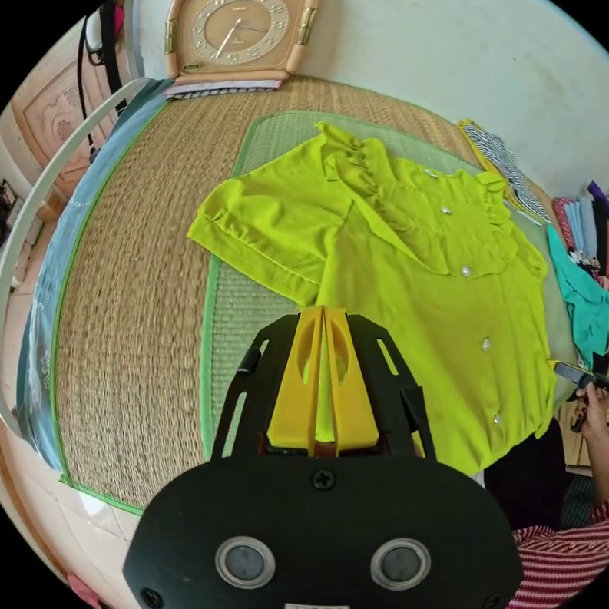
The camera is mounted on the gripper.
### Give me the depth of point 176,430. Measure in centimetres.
approximately 21.0 centimetres

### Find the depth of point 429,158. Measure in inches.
approximately 16.9 inches

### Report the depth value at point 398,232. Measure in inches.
approximately 13.0 inches

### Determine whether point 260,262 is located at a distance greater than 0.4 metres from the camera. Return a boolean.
false

